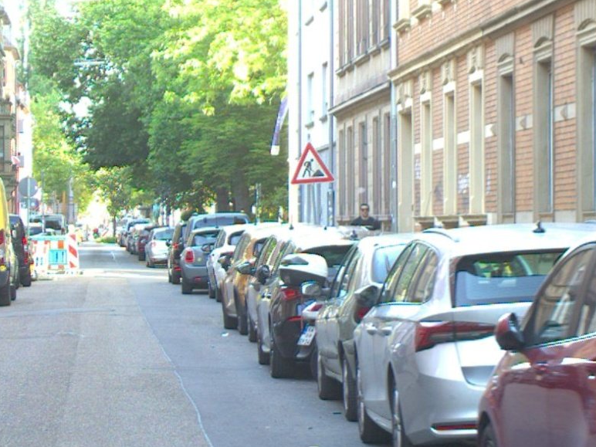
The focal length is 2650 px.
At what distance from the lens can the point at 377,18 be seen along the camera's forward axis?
58627mm

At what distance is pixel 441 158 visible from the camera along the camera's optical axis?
1869 inches

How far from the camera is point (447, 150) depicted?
153 feet

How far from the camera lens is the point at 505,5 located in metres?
39.4

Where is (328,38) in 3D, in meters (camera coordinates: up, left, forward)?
(5.06, -0.84, 72.94)

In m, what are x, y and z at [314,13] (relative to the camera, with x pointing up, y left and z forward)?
(6.17, -0.49, 78.46)

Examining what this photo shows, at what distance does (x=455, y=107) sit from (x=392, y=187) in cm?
1025

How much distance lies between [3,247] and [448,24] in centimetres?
917

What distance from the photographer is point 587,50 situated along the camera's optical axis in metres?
32.5

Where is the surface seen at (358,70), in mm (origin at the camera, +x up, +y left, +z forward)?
(3635, -1451, 63739)

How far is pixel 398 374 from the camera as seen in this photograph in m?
16.6

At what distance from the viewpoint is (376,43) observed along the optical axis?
2316 inches

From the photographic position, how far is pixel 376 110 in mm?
59194

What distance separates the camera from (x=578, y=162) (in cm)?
3309
